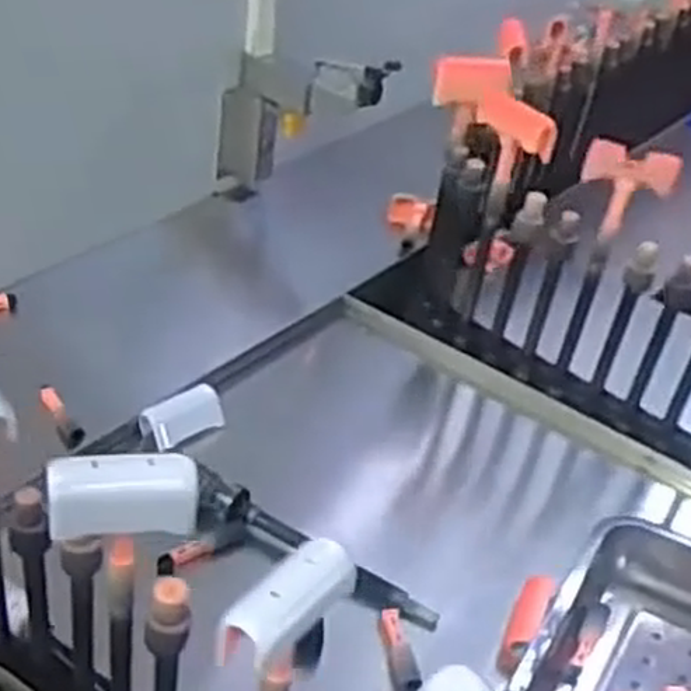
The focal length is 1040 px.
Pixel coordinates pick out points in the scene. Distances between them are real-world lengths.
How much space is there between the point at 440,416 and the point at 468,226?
211mm

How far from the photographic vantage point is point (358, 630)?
0.809 metres

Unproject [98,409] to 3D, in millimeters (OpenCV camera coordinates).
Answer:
(-328, 86, 1358)

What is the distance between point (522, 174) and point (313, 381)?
1.856 feet

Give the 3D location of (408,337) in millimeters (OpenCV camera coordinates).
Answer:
(66, -5, 1154)

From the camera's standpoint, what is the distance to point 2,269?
1194 millimetres

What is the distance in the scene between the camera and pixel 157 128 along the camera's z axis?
1480 millimetres

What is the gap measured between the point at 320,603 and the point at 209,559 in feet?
1.337

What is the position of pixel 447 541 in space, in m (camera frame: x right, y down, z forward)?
(0.126, 0.245, 1.287)

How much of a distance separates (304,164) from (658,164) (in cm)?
58.5

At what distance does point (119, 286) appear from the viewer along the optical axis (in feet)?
4.415

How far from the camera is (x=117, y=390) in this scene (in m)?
1.377

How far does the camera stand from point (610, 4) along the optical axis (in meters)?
1.391

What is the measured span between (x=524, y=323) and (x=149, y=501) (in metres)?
0.643

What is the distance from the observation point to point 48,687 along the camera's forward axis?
28.14 inches

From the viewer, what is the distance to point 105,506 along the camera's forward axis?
20.97 inches

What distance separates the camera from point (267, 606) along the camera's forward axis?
46.0cm
